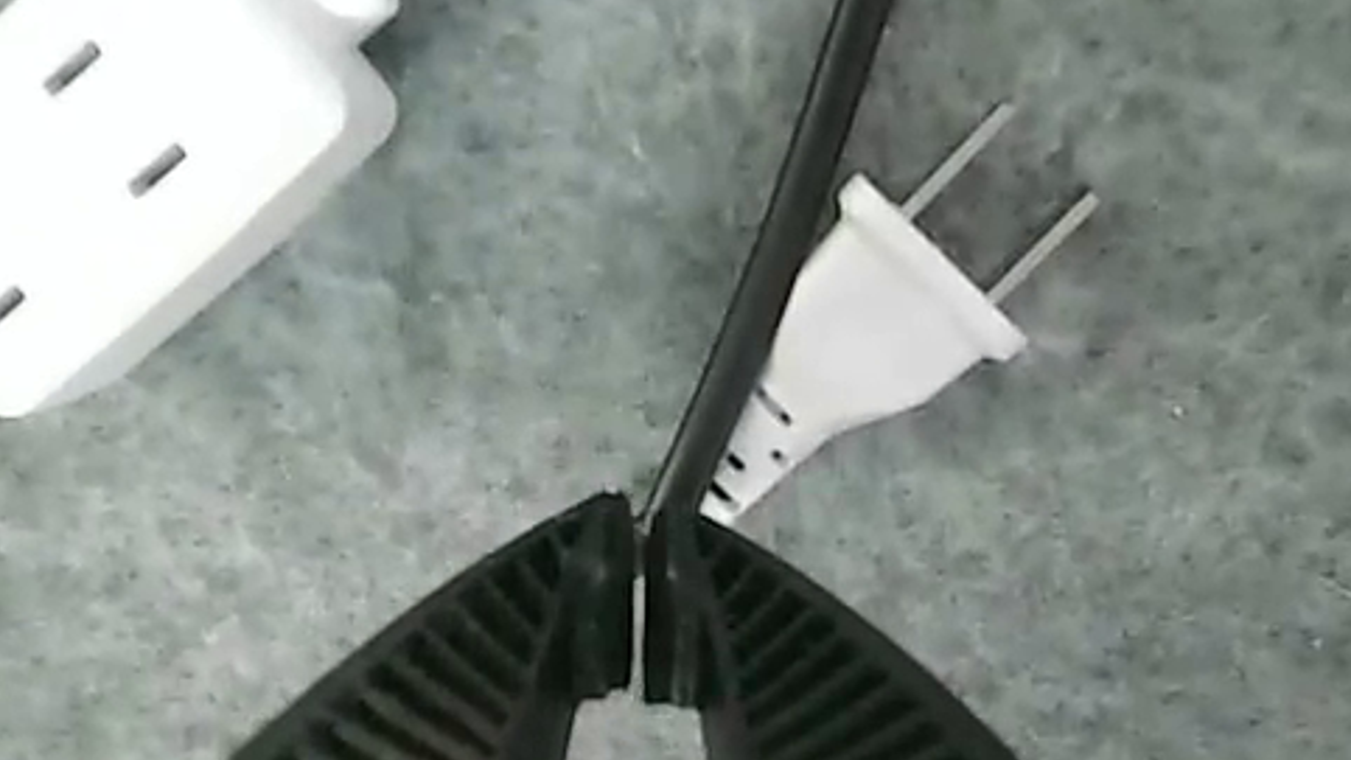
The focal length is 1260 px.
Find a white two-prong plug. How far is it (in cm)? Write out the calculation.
Location: (895, 323)
Edges: (796, 280), (972, 368)
Size in pixels = √((972 − 796)² + (368 − 280)²) = 197 px
Physical size ≈ 2.0 cm
Depth = focal length × physical size / size in pixels = 1260 × 2.0 / 197 = 12.8 cm
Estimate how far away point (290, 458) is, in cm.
14.7
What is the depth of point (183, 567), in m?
0.151
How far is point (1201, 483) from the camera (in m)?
0.142
